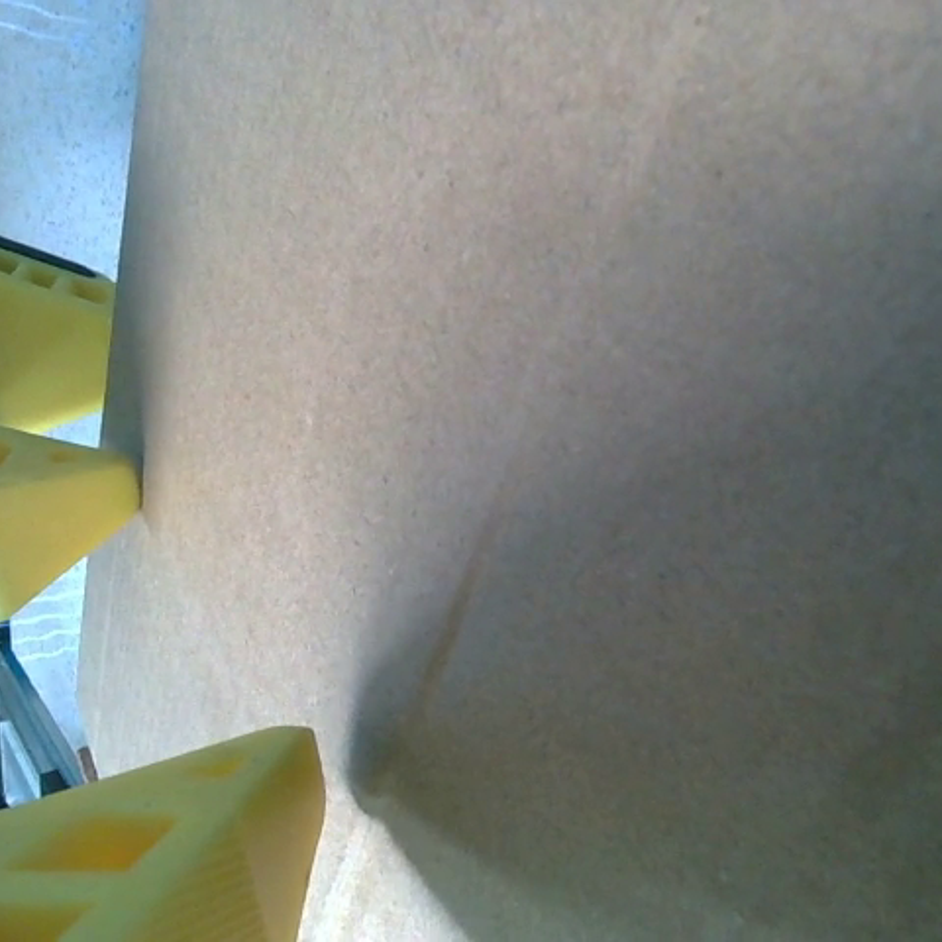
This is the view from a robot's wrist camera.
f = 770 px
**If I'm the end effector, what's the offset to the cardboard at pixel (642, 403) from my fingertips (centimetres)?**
I'd say 0.7 cm to the right, 4.6 cm up and 0.1 cm forward.

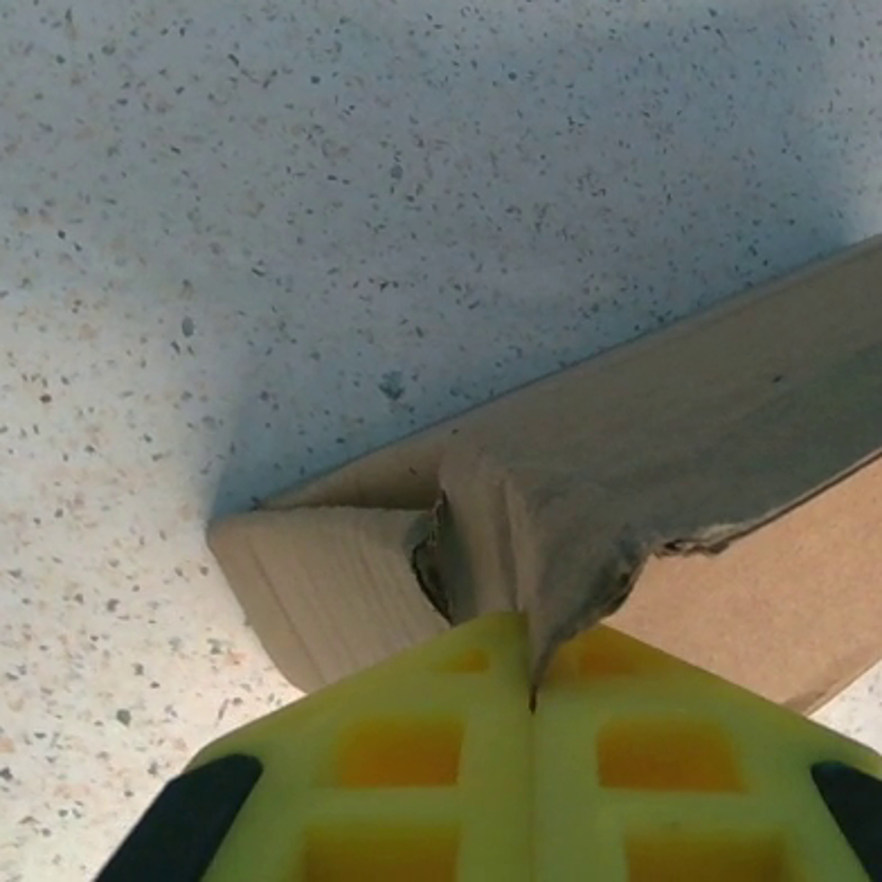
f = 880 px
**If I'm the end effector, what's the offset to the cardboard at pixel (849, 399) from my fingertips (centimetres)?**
I'd say 4.2 cm to the right, 1.2 cm up and 3.5 cm forward.

